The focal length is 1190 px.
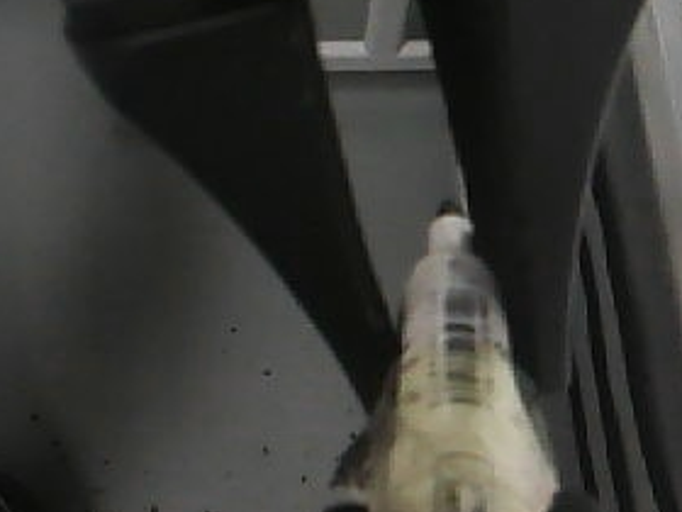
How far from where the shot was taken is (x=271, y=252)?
144mm

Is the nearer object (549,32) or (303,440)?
(549,32)

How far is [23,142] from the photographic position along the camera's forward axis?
1223 mm

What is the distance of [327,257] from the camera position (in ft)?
0.470

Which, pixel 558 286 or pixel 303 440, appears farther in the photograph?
pixel 303 440

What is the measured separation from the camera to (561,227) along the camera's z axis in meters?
0.146

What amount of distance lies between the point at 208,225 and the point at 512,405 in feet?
3.547

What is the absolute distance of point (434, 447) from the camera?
113 mm

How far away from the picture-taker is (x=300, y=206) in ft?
0.454

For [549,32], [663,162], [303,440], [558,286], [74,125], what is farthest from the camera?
[74,125]

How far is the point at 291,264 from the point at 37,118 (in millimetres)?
1136

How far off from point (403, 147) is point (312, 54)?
109.3 cm

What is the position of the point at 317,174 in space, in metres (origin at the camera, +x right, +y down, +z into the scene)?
(-0.003, -0.009, 0.135)

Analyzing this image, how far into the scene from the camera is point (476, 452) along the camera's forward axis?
112 mm

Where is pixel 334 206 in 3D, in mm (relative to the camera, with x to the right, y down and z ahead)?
(-1, -6, 138)

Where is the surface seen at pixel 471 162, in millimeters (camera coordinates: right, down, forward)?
(16, -12, 150)

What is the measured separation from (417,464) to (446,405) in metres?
0.010

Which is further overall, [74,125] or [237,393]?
[74,125]

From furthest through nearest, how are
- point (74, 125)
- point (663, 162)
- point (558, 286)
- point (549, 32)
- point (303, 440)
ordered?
1. point (74, 125)
2. point (303, 440)
3. point (663, 162)
4. point (558, 286)
5. point (549, 32)

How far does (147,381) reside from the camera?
3.704ft

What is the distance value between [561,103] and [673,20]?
21.1 centimetres

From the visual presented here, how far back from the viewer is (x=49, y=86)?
49.11 inches

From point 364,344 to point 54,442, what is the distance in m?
0.996
